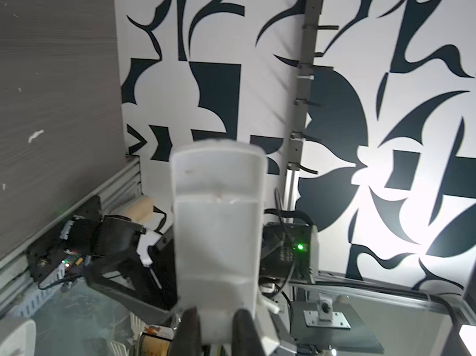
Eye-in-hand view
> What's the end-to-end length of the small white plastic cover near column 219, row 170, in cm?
6.2
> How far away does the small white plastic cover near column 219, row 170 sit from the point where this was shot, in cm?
8.0
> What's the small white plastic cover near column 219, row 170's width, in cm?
2.5
